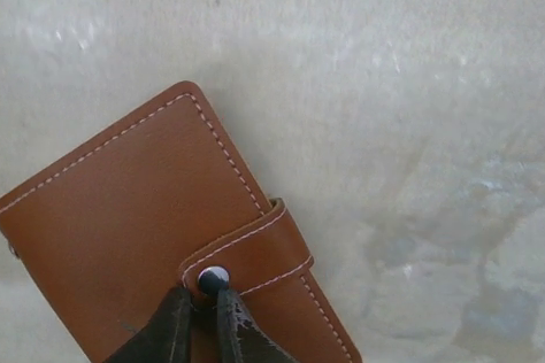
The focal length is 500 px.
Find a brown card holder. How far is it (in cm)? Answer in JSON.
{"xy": [147, 208], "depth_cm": 14.4}
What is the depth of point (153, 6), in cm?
14.8
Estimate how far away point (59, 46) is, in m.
0.152
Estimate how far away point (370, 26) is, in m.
0.145
